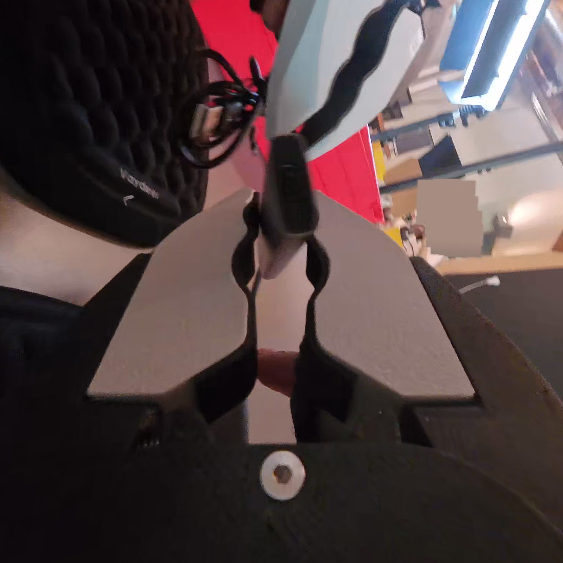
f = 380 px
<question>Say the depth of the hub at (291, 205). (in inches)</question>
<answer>The camera is 3.2in from the hub at (291, 205).</answer>
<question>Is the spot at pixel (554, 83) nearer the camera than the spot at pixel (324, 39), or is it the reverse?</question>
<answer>The spot at pixel (324, 39), by the look of it.</answer>
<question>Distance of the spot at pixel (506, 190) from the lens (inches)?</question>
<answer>Somewhere near 185.7in.</answer>
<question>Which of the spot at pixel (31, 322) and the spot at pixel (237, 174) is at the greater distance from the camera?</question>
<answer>The spot at pixel (237, 174), by depth.</answer>
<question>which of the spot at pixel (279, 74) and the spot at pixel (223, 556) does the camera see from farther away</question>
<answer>The spot at pixel (279, 74), it's more distant.</answer>
